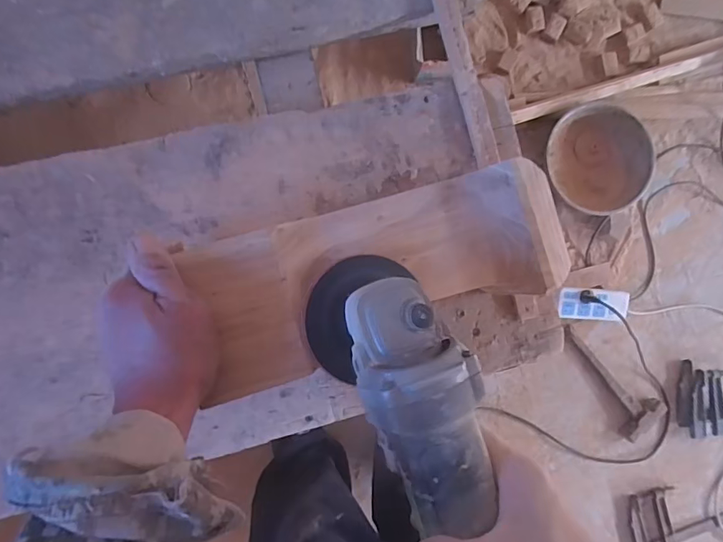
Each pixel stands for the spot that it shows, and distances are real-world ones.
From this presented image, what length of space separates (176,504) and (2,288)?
1.054ft

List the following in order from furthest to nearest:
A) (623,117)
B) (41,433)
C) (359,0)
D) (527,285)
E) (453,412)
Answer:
(623,117) > (359,0) > (41,433) > (527,285) > (453,412)

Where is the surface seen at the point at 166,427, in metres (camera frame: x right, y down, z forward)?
(-0.113, 0.091, 0.275)

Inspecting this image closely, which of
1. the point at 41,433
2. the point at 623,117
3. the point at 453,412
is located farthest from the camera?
the point at 623,117

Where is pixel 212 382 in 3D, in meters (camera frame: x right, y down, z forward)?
(-0.099, 0.074, 0.317)

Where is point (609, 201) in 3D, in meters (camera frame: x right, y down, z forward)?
(0.640, -0.179, 1.222)

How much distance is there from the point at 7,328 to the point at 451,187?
406mm

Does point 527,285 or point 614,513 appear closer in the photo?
point 527,285

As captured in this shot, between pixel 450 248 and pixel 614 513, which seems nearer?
pixel 450 248

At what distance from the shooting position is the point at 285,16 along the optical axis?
1.518 ft

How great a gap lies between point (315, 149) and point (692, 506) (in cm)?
145.8

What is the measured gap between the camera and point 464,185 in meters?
0.38

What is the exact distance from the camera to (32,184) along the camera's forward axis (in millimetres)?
428

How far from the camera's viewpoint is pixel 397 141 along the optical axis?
474 mm

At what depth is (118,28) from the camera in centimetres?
43.7

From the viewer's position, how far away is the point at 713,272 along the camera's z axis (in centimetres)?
129.3

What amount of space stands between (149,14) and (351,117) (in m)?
0.21

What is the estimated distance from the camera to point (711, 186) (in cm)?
128.3

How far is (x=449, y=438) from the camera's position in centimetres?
27.2

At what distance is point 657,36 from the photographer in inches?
48.78

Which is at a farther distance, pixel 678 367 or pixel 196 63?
pixel 678 367

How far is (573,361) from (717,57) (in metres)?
0.88

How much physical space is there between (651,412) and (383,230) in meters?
1.21
